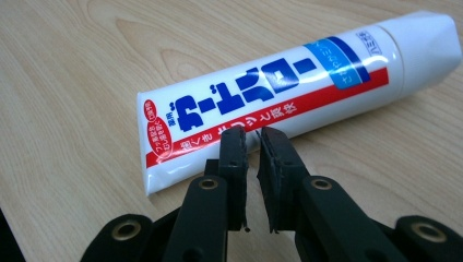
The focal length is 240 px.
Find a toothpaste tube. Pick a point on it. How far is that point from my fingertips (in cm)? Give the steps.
Where the fingertips would meet: pixel (249, 144), depth ≈ 11.2 cm
Toothpaste tube: pixel (304, 87), depth ≈ 10.9 cm
Forward = object depth - fingertip depth = 10.9 - 11.2 = -0.3 cm
Right of the fingertips ≈ 2.5 cm
Down from the fingertips ≈ -2.6 cm
Distance = √(forward² + right² + down²) = √((-0.3)² + 2.5² + (-2.6)²) = 3.6 cm
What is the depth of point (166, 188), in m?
0.124
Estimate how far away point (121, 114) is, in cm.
14.7
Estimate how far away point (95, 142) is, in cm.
14.1
